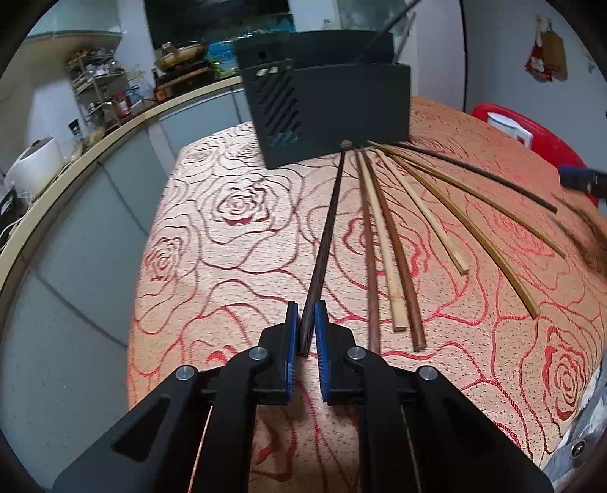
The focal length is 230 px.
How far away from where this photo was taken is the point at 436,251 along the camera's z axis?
150 millimetres

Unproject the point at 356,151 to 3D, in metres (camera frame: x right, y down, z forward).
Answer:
(0.067, -0.126, 0.270)

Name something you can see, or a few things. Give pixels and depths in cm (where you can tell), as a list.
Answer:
- orange rose-patterned cloth [227,246]: 18.7 cm
- rice cooker [34,167]
- black utensil holder [333,110]: 23.2 cm
- dark brown chopstick [326,235]: 17.7 cm

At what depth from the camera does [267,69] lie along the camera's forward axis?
181mm

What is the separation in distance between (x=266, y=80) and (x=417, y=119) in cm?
31.2

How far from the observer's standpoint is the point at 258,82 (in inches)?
7.51

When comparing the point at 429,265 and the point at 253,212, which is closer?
the point at 429,265

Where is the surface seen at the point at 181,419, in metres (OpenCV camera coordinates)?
(-0.032, 0.045, 0.044)

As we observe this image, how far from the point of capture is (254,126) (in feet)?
0.749

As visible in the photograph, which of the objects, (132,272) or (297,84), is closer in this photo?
(297,84)

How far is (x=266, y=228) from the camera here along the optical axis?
0.193m

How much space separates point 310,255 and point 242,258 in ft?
0.171

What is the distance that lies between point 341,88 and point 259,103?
9.3 centimetres

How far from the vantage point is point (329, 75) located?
0.198 meters

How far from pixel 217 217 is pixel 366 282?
0.504 ft

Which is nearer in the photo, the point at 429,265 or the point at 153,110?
the point at 429,265

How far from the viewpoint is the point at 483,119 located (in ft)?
1.941

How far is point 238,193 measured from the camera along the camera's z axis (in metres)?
0.242
